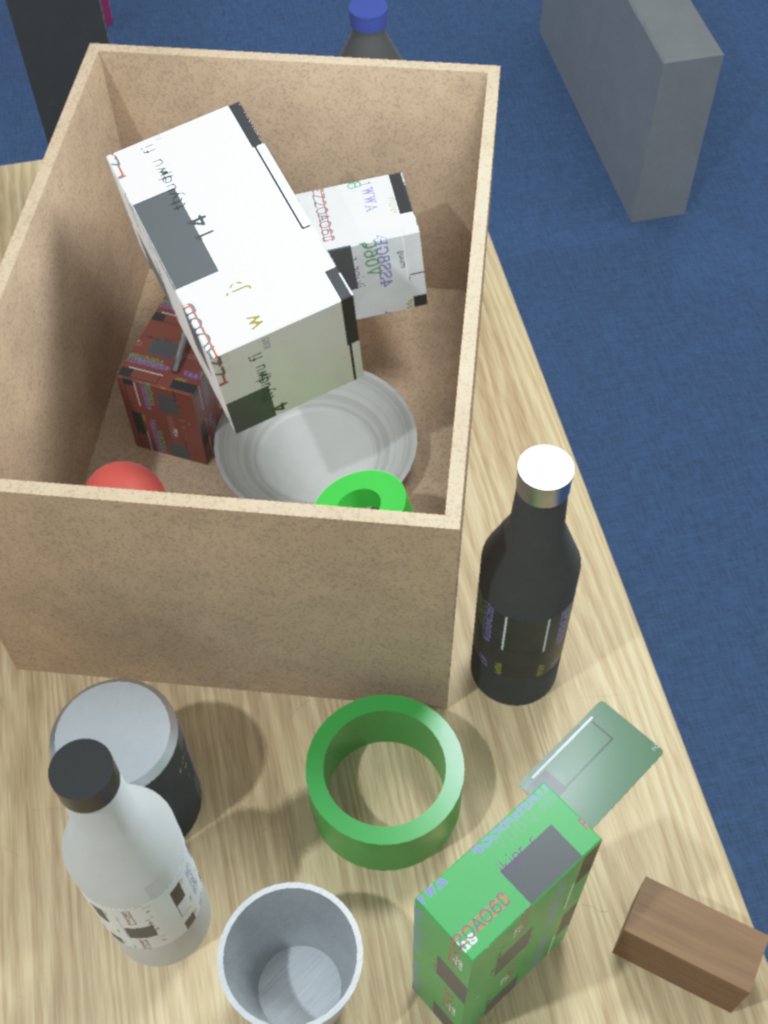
Let me know the depth of the bottle @ (128,857). -> 60.5 centimeters.
what depth is the cup @ (290,956) at -> 73.1 centimeters.
At what distance from the camera does the point at (322,786) appear? -> 74.5 centimeters.
Compute the depth of the point at (483,309) in camera coordinates. -> 103.6 centimeters.
How long would a straight line from the cup @ (290,956) to the bottle @ (128,857) be? -> 17.3 centimeters.
Is the block @ (691,945) located more distant from the camera compared to the point at (649,160)? Write 1 for yes and 0 for no. -> 0
